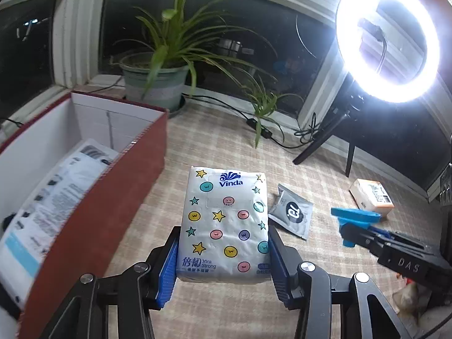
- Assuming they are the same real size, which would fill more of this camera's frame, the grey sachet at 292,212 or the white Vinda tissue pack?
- the white Vinda tissue pack
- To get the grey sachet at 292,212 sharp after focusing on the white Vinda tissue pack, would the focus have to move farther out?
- yes
